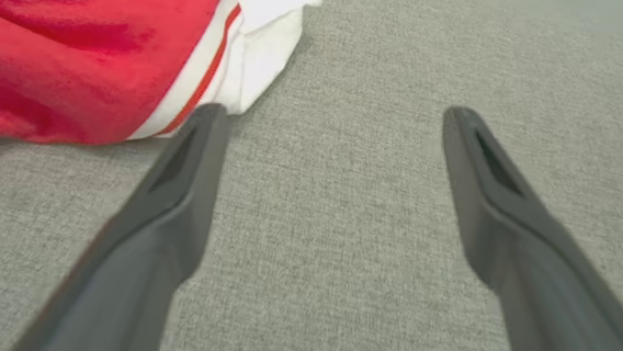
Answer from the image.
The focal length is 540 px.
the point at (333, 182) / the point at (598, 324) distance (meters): 0.16
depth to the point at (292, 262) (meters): 0.20
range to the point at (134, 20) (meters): 0.19
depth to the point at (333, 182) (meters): 0.23
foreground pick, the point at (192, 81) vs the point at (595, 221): point at (192, 81)
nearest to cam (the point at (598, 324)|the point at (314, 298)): point at (598, 324)
